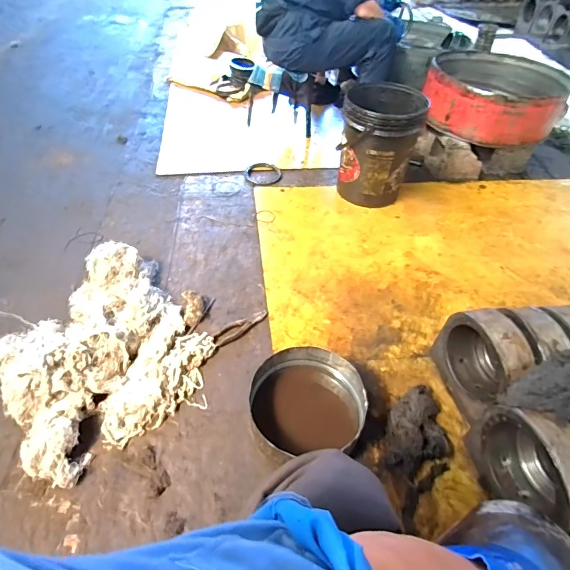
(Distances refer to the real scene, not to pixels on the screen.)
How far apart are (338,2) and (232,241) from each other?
1.169m

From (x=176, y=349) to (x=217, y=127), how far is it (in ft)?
5.129

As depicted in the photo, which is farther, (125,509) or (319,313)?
(319,313)

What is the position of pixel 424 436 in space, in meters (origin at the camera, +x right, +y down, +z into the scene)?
(0.330, 0.359, 0.899)

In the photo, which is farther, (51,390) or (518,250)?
(518,250)

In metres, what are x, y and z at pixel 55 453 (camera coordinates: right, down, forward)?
(-0.499, 0.366, 0.824)

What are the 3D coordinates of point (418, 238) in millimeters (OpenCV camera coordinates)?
(529, -186, 1505)

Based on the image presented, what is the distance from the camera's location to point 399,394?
39.51 inches

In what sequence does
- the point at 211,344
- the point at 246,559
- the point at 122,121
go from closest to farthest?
the point at 246,559, the point at 211,344, the point at 122,121

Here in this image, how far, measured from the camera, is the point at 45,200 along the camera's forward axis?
1.576 m

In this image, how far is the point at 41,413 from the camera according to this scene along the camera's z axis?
0.912m

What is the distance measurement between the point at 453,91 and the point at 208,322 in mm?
1363

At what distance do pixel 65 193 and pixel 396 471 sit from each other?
63.66 inches

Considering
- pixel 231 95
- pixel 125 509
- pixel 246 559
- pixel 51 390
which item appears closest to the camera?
pixel 246 559

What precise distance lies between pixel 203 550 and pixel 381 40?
1.993 metres

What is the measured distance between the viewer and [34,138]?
191.4 centimetres

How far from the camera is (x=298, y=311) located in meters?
1.194

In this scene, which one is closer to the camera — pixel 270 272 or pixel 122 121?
pixel 270 272

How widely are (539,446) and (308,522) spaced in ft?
2.130

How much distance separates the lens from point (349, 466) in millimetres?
403

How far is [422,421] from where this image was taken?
35.81 inches

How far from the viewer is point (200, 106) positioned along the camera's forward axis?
2305 mm

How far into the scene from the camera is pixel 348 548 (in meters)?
0.253
